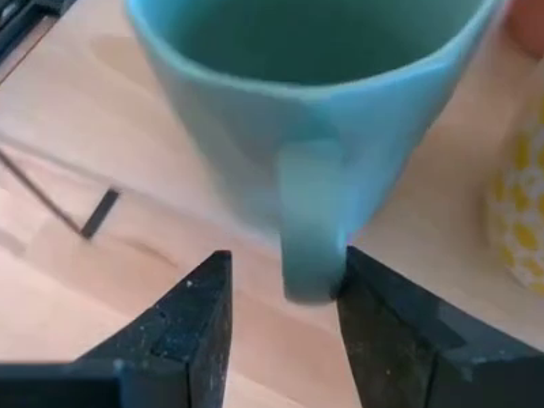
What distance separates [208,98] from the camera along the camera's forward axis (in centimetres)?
9.2

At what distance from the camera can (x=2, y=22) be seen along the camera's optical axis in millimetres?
454

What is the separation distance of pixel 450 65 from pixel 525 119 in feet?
0.16

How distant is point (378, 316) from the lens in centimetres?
8.0

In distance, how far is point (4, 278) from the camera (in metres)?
0.33

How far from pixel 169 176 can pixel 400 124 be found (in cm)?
11.8

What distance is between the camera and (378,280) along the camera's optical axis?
0.09 m

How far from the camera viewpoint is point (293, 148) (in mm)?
95

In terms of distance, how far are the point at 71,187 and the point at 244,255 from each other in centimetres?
16.5

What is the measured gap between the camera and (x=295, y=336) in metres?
0.30

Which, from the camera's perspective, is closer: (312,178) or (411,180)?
(312,178)

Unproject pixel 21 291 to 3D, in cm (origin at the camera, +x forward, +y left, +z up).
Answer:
(32.8, 19.4, -6.8)

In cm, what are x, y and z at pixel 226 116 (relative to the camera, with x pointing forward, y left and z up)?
(9.5, 1.0, 1.9)

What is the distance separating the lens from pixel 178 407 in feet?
0.17

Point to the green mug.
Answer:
(312, 72)

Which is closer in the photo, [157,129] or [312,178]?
[312,178]

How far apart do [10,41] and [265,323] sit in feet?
1.34

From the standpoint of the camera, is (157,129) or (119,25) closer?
(157,129)
